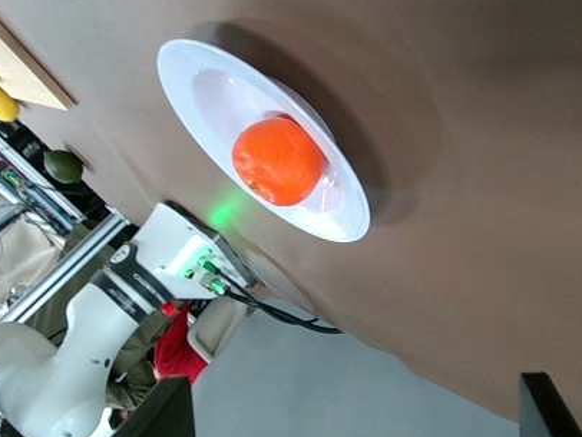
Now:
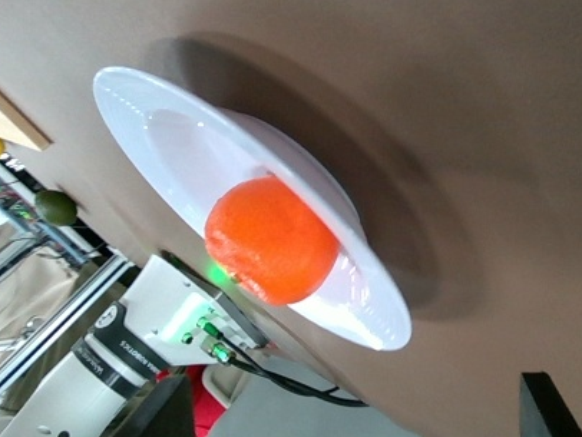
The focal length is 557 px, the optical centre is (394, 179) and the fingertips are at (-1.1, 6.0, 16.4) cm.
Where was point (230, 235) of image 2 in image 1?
[251, 154]
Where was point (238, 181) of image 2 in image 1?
[254, 121]
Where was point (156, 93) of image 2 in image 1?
[208, 56]
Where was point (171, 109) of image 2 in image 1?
[215, 68]
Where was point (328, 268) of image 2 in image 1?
[314, 183]
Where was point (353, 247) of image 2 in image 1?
[335, 161]
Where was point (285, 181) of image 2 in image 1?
[293, 115]
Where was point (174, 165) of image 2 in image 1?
[205, 112]
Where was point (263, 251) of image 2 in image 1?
[273, 165]
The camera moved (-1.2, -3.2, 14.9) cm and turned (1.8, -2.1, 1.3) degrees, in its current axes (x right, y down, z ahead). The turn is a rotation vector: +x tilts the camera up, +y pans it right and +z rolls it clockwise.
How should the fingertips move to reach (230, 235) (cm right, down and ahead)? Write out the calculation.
Match in image 1: (251, 154)
Lens distortion: small
Corrected for the turn = (251, 154) rotated by (-1.8, 2.1, -1.3) degrees = (272, 175)
Parallax in y = 175 − 235 = -60 px
Pixels from centre = 175 − 179 = -4 px
Depth = (focal length × move down − pixels from centre × move ahead) / parallax = (557 × (-3.2) − (-4) × 14.9) / (-60) = (-1782.4 − (-59.6)) / (-60) = -1722.8 / (-60) = 28.7 cm
Right of the camera = (x − centre x) × depth / focal length = (230 − 394) × 28.7 / 557 = -8.5 cm
Down from the camera = (y − centre y) × depth / focal length = (235 − 179) × 28.7 / 557 = 2.9 cm
Offset = (right, down, depth) − fingertips = (-8.5, 2.9, 28.7) − (-1.1, 6.0, 16.4) = (-7.4, -3.1, 12.3) cm
Between the fingers? no
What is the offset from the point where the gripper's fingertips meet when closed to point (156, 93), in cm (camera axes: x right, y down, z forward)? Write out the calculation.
Match in image 1: (208, 56)
Lens distortion: small
Corrected for the turn = (208, 56) rotated by (-1.8, 2.1, -1.3) degrees = (229, 79)
Parallax in x = 229 − 156 = 73 px
Pixels from centre = 229 − 394 = -165 px
Depth = (focal length × move right − pixels from centre × move ahead) / parallax = (557 × (-1.2) − (-165) × 14.9) / 73 = (-668.4 − (-2458.5)) / 73 = 1790.1 / 73 = 24.5 cm
Right of the camera = (x − centre x) × depth / focal length = (156 − 394) × 24.5 / 557 = -10.5 cm
Down from the camera = (y − centre y) × depth / focal length = (93 − 179) × 24.5 / 557 = -3.8 cm
Offset = (right, down, depth) − fingertips = (-10.5, -3.8, 24.5) − (-1.1, 6.0, 16.4) = (-9.4, -9.8, 8.1) cm
Between the fingers? no
